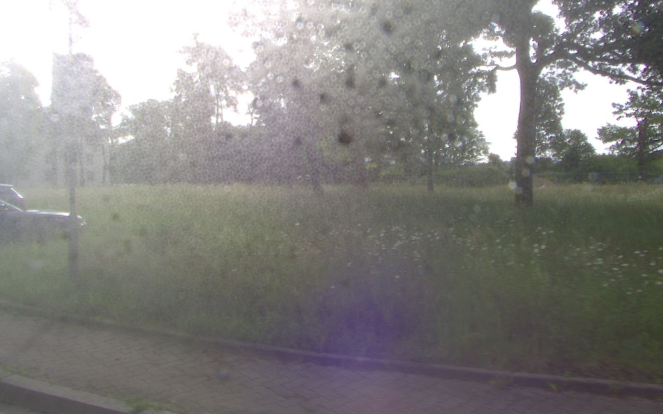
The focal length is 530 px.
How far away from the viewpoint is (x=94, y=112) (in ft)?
21.2

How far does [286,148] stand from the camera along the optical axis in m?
30.1

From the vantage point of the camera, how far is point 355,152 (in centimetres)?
3740

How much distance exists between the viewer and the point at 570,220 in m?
12.5

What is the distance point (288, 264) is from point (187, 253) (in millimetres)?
1350

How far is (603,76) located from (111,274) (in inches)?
720

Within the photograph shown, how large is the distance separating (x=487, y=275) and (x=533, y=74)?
51.0 feet

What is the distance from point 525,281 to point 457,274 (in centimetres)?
74

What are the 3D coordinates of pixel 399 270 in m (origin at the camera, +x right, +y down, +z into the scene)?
(0.70, 0.64, 5.54)

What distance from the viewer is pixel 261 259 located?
610 centimetres

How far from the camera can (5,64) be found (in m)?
66.5

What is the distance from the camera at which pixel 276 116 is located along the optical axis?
29.9 m

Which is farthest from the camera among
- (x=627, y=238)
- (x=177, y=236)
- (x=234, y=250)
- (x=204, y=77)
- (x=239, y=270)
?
(x=204, y=77)

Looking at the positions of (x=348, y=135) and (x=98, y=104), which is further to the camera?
(x=348, y=135)

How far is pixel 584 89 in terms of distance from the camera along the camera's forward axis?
2317cm

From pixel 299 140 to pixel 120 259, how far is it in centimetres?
2367

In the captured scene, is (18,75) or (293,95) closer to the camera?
(293,95)

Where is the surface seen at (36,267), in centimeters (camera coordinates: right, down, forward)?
(-413, 82, 716)

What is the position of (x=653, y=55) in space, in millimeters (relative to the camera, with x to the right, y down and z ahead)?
(10955, -4986, 18436)

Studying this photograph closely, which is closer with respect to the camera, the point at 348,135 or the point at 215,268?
the point at 215,268

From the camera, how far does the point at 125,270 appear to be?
6.27 metres

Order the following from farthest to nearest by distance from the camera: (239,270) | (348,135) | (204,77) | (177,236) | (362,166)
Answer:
(204,77), (362,166), (348,135), (177,236), (239,270)

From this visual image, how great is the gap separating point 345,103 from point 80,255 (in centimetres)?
2737
